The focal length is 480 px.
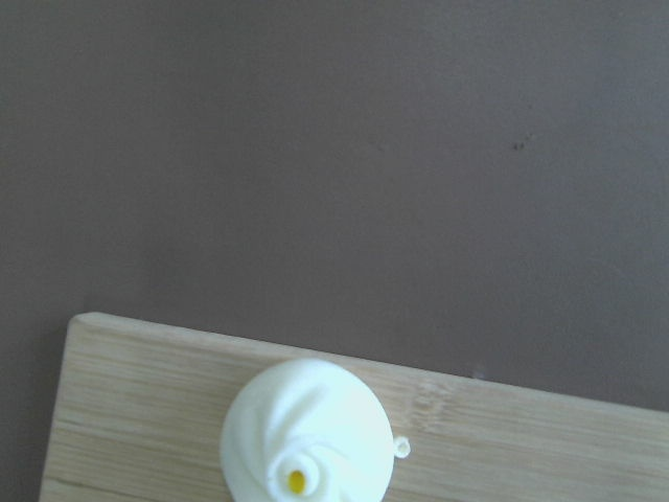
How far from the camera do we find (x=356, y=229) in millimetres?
202

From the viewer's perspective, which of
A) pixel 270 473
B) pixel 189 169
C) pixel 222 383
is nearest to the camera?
pixel 270 473

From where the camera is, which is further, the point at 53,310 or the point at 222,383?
the point at 53,310

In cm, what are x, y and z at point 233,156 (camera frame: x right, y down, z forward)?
(-4.4, -4.0, 20.6)

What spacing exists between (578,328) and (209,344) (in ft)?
0.482

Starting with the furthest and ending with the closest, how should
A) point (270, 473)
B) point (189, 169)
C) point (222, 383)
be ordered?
point (189, 169) > point (222, 383) > point (270, 473)

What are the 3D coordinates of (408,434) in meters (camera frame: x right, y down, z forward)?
(0.027, 0.069, 0.181)

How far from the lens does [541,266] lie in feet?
0.642

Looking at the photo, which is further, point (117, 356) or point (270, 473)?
point (117, 356)

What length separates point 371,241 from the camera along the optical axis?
201 millimetres

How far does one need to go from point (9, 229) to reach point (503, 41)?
0.743ft

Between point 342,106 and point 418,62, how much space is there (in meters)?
0.036

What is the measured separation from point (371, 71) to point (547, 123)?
7.5cm

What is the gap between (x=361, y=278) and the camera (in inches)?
7.91

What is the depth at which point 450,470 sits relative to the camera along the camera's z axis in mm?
179

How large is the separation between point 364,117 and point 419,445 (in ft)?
0.432

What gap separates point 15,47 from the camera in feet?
0.703

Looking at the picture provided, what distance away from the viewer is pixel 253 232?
8.05 inches

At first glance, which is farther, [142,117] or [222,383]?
[142,117]

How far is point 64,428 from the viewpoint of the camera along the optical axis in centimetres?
19.0

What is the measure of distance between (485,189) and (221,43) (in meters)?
0.128

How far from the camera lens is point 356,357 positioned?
0.655 ft

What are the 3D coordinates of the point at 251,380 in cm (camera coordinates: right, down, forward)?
(-3.2, 5.0, 18.6)
